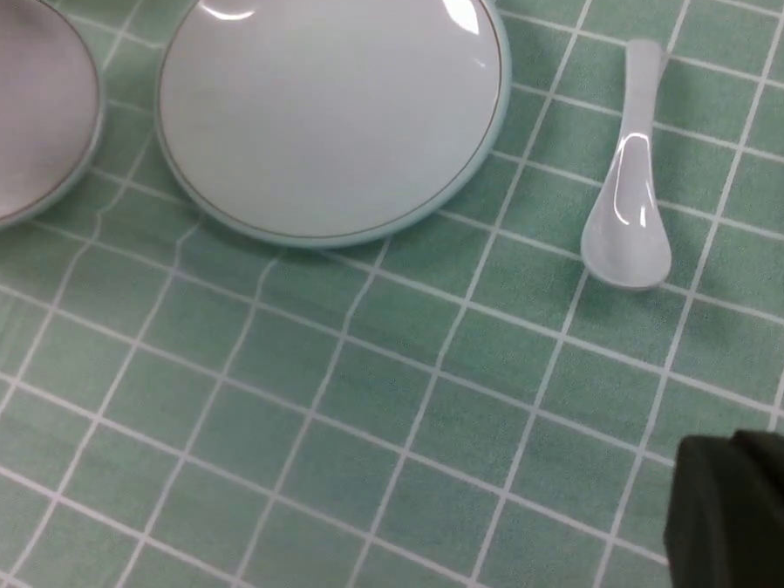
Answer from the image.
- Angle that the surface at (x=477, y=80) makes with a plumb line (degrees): 71°
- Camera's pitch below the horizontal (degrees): 70°
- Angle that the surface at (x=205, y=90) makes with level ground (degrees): 8°
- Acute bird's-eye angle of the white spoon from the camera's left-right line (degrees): 85°
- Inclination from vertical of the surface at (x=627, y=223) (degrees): 74°
